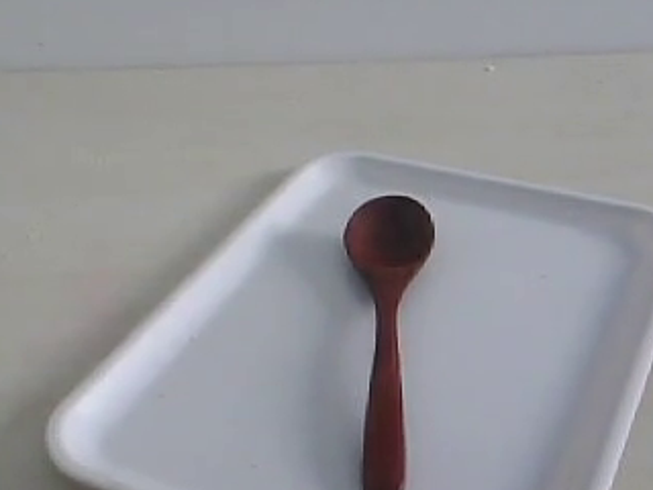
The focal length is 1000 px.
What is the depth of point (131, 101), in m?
0.621
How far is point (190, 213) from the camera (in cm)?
51.2
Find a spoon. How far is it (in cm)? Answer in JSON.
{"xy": [382, 350], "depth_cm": 40.8}
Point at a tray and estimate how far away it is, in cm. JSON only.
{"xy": [262, 372], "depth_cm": 40.8}
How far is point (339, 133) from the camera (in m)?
0.578
